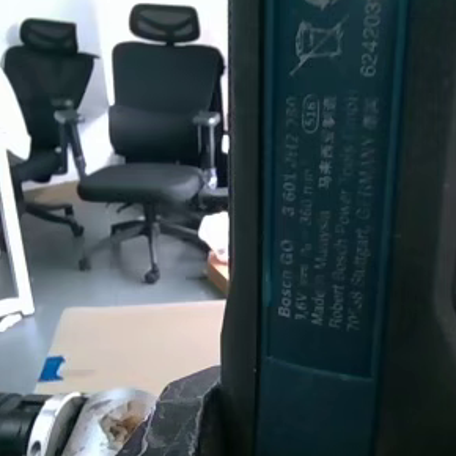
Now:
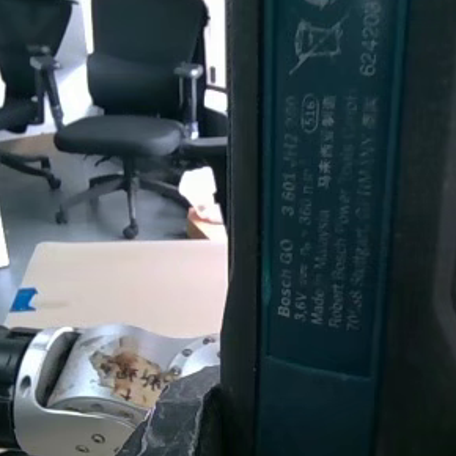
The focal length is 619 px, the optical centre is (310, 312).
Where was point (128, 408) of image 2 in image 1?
out of view
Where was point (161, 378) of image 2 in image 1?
out of view
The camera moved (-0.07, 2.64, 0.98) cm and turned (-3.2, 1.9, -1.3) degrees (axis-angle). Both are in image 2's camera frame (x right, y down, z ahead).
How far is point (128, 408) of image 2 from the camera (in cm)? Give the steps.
In image 1: out of view, so can't triangulate
Depth by eye: about 26.7 cm
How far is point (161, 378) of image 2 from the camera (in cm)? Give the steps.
In image 1: out of view, so can't triangulate
Depth by eye: about 27.9 cm
